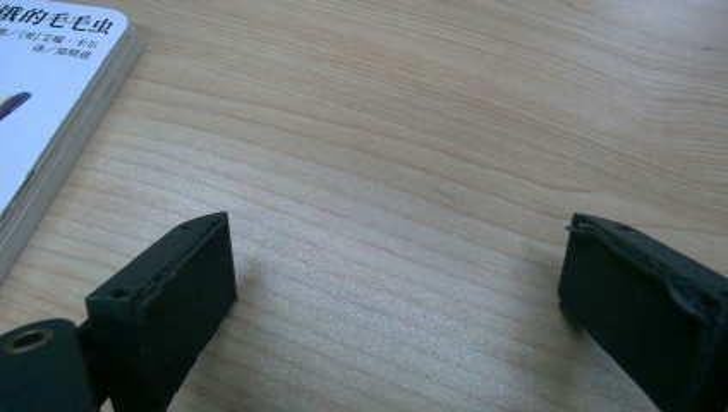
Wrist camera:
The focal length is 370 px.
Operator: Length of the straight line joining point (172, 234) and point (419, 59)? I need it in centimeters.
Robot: 10.5 centimeters
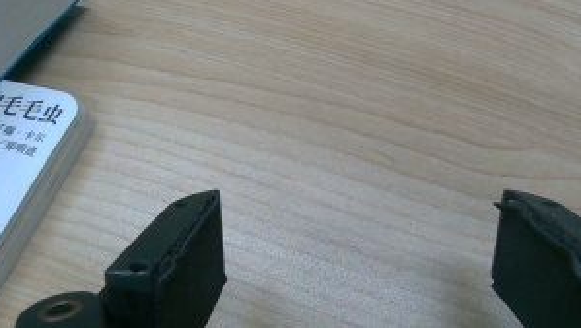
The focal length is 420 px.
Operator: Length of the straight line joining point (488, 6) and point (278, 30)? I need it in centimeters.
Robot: 8.3 centimeters
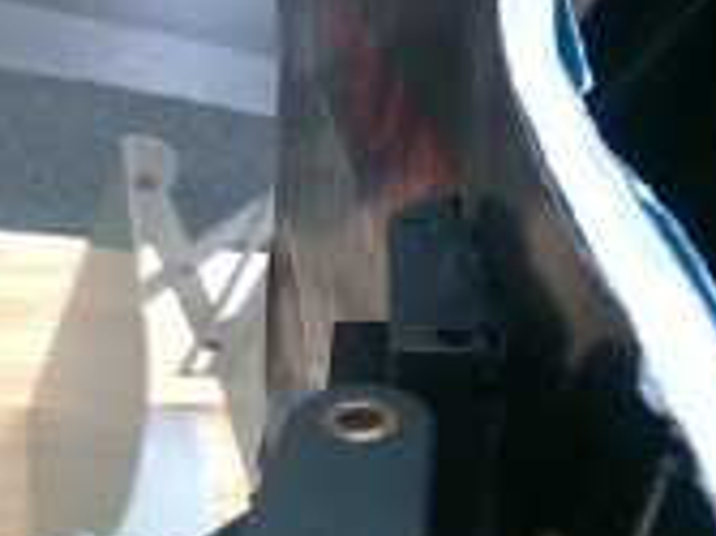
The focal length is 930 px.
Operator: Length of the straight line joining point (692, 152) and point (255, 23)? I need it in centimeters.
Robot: 98.6 centimeters
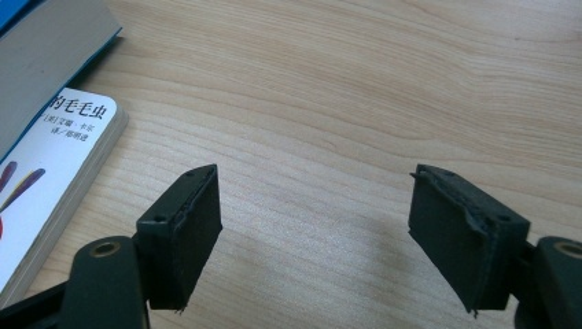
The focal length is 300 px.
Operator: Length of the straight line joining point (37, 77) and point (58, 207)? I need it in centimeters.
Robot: 6.5 centimeters
